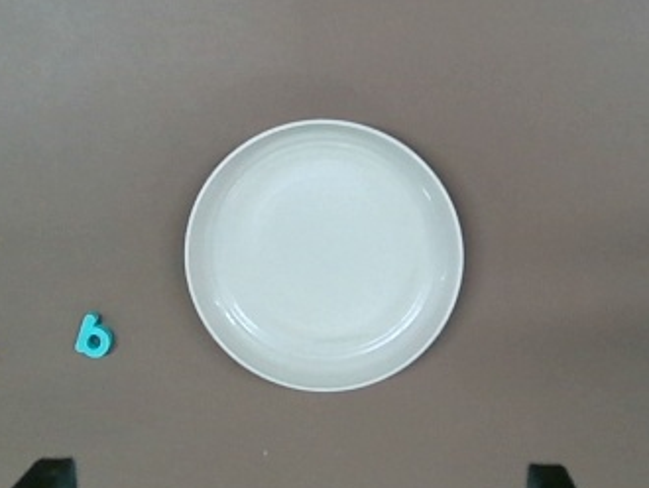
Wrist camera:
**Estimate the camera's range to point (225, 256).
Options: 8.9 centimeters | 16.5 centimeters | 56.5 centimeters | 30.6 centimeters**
56.5 centimeters

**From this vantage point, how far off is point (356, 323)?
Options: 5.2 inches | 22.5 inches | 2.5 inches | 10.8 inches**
22.5 inches

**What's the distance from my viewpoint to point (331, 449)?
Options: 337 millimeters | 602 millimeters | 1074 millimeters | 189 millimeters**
602 millimeters

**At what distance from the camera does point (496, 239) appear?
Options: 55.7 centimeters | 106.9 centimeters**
55.7 centimeters

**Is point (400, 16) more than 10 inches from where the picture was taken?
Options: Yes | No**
Yes

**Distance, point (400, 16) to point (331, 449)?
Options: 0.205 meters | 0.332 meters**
0.332 meters

